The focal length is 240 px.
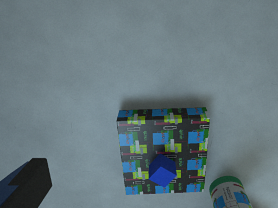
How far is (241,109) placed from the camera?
0.366 m

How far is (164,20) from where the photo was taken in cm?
31.4

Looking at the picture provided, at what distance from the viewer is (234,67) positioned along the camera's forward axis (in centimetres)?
33.6

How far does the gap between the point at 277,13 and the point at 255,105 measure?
134mm

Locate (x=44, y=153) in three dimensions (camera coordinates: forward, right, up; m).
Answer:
(0.423, -0.157, -0.083)

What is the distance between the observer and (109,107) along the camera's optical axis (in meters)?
0.377

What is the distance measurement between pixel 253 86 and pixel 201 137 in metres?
0.109

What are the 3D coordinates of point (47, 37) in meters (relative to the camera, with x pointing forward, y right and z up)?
(0.334, -0.120, 0.089)

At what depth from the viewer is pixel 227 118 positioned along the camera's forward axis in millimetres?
374

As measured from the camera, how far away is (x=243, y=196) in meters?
0.389

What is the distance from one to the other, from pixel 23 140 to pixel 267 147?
0.407 m

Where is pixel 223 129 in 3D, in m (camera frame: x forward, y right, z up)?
(0.384, 0.138, -0.041)

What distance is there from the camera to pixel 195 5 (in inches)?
11.93

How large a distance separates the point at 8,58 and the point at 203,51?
0.268 meters

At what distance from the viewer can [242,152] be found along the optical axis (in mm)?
403

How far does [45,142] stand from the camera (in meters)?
0.414
